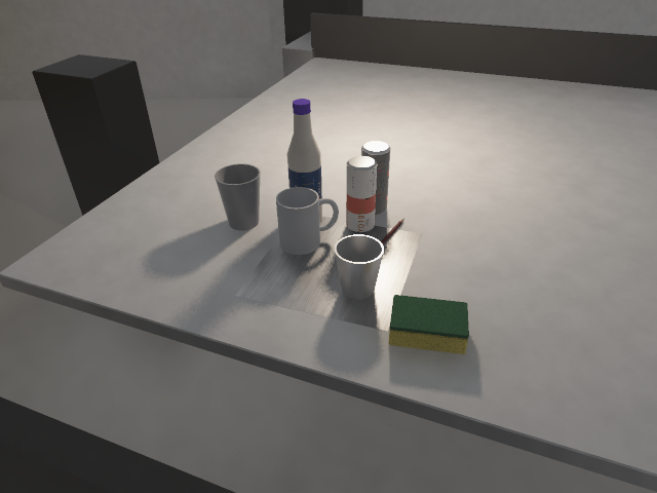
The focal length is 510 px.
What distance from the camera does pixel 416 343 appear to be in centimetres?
69.8

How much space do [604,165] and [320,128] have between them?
0.680 m

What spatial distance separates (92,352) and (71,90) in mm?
1011

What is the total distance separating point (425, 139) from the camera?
1273 millimetres

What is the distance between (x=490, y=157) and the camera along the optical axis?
118.4 cm

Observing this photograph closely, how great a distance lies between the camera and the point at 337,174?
1.130 m

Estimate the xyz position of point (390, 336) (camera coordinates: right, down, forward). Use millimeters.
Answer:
(85, 124, 699)

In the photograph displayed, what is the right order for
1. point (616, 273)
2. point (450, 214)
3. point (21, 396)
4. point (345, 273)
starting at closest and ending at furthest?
point (345, 273) < point (616, 273) < point (450, 214) < point (21, 396)

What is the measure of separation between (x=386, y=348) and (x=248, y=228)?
14.95 inches

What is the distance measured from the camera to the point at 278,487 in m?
1.454

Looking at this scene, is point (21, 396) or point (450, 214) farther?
point (21, 396)

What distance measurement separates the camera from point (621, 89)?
1.542 meters

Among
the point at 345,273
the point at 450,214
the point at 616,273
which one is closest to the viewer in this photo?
the point at 345,273

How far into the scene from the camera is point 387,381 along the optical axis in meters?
0.661

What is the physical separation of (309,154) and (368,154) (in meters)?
0.112

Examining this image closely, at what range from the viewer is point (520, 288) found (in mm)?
807

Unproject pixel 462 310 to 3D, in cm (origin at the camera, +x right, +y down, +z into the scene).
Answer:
(18.8, 9.0, 71.2)

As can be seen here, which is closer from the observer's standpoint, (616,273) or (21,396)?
(616,273)

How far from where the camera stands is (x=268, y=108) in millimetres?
1464

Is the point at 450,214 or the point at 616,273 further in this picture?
the point at 450,214

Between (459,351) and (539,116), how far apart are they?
936 mm

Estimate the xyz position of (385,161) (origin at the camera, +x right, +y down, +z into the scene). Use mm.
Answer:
(104, -154, 925)

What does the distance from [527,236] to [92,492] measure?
83.9 centimetres
